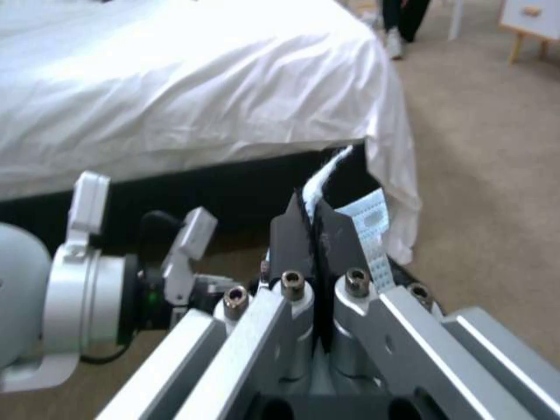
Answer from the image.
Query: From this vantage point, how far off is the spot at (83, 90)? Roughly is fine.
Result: 27 in
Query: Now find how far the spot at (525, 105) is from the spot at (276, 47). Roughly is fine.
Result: 62 in
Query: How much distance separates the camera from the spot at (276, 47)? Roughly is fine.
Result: 27 in
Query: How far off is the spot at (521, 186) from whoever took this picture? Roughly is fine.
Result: 43 in
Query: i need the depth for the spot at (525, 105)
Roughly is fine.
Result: 60 in
